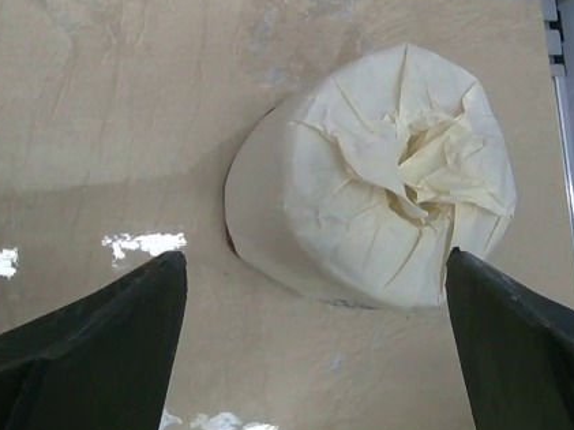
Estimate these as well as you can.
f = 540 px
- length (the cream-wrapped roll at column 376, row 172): 14.5 cm.
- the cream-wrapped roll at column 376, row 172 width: 10.1 cm.
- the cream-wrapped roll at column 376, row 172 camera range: 20.2 cm.
